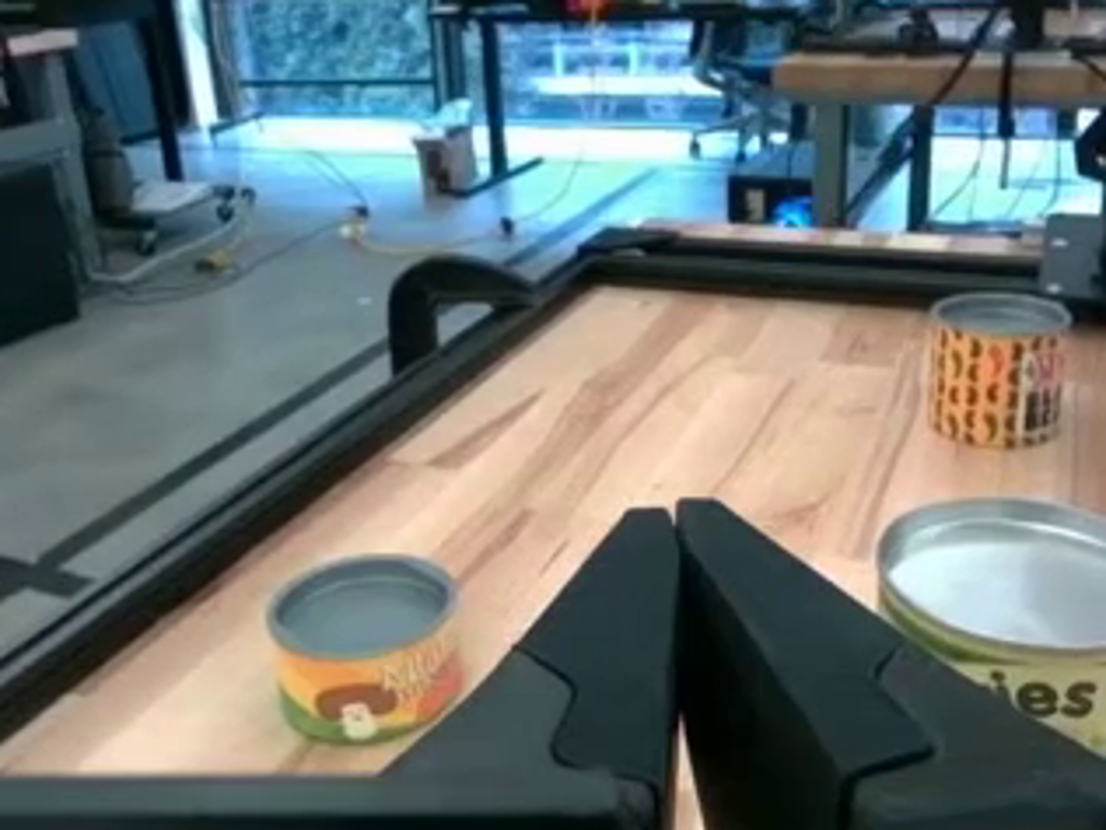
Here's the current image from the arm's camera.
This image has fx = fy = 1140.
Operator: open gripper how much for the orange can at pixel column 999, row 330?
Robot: 6.0 centimetres
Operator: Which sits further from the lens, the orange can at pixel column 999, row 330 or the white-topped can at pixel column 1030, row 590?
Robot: The orange can
